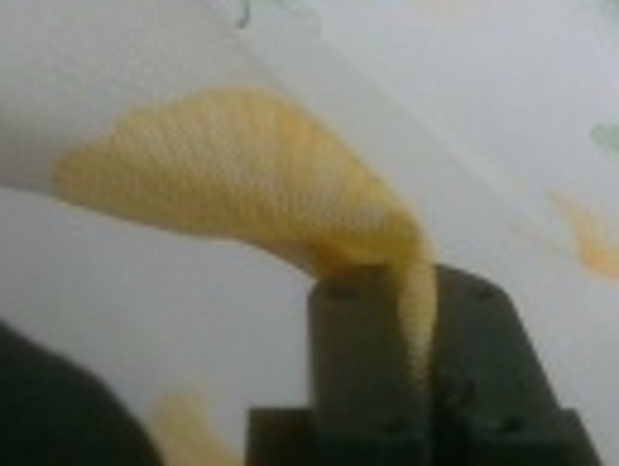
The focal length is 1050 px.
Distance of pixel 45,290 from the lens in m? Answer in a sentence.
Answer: It's roughly 0.237 metres from the lens.
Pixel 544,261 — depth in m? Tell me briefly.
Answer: Roughly 0.309 metres from the viewpoint.
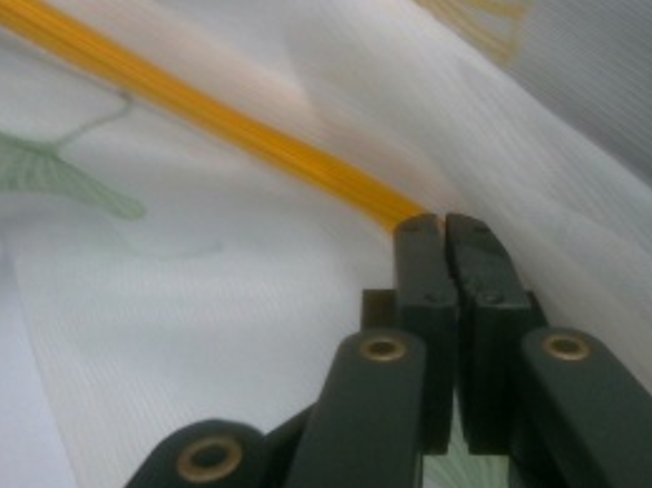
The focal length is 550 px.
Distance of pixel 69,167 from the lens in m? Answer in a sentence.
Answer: It's roughly 0.133 metres from the lens.
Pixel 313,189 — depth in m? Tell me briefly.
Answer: Roughly 0.113 metres from the viewpoint.
